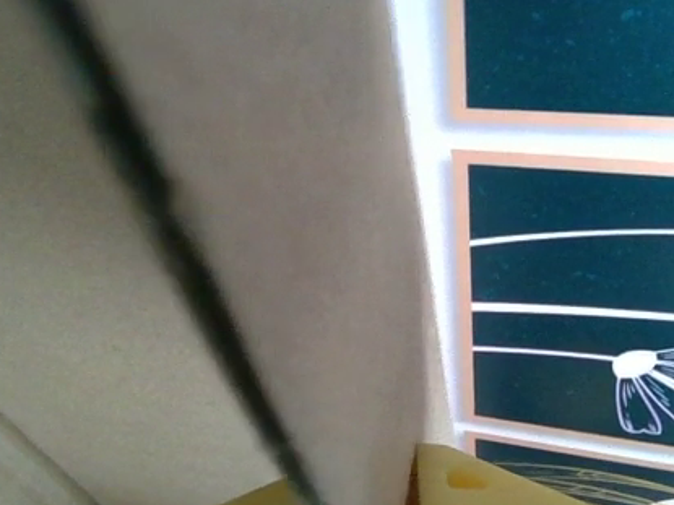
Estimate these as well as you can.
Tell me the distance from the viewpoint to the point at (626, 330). 490 mm
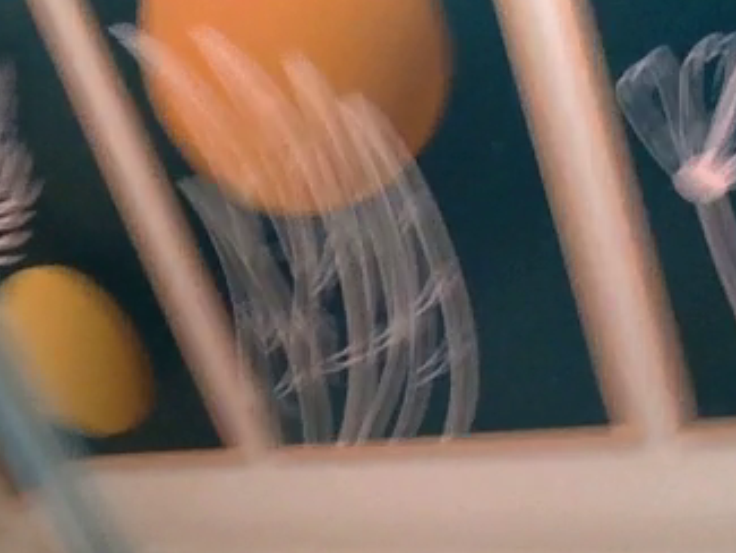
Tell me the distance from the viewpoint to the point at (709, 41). 488 mm
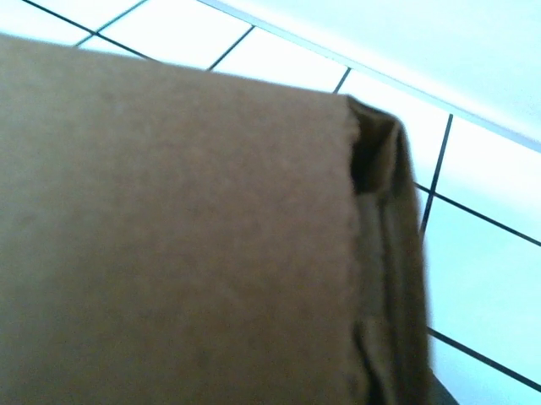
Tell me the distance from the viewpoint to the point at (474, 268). 217 mm
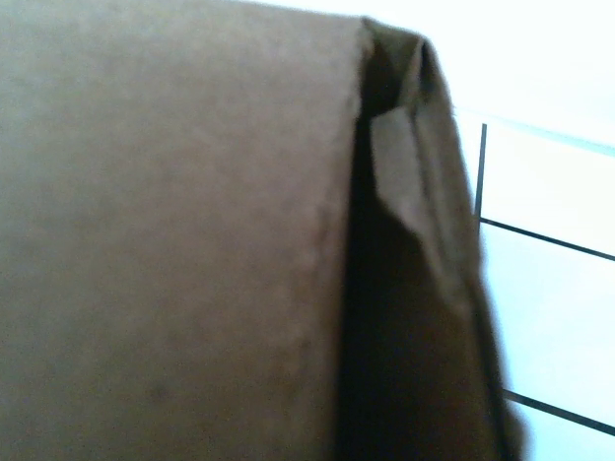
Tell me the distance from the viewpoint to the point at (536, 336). 187 mm
